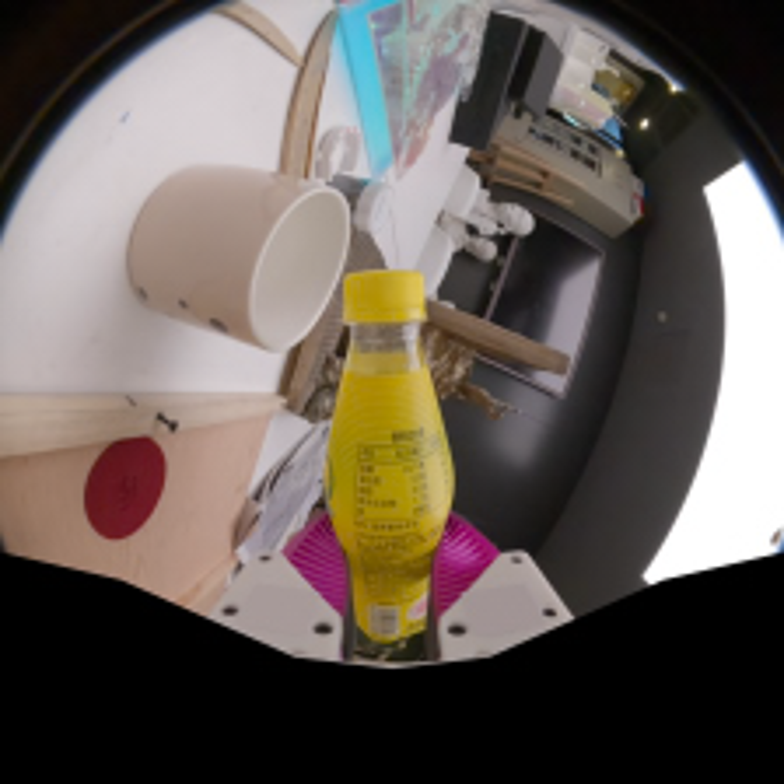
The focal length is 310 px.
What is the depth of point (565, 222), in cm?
229.1
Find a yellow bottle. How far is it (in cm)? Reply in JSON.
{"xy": [390, 477], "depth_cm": 10.0}
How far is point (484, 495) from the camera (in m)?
2.505
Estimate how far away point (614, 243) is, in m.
2.268
